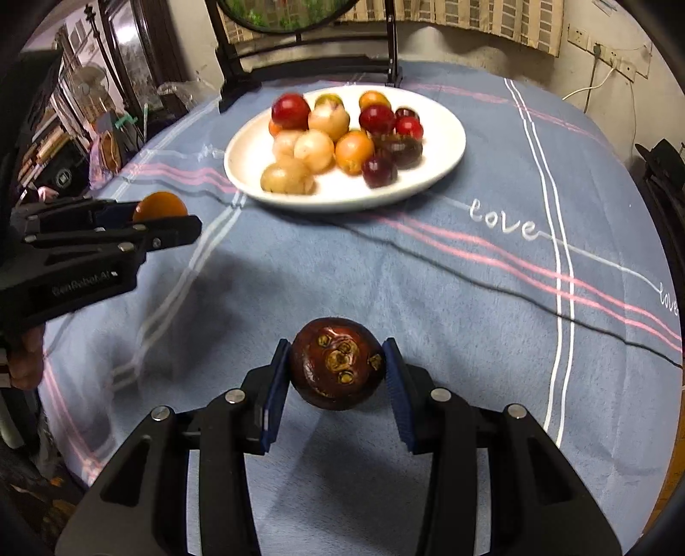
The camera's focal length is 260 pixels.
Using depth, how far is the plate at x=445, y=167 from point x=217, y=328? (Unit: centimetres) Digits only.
21.5

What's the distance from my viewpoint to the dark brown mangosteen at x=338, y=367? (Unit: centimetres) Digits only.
10.0

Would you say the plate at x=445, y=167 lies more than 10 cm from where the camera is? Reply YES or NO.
YES

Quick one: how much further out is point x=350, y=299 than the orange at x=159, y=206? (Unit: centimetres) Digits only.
5.4

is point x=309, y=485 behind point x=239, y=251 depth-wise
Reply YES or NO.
NO

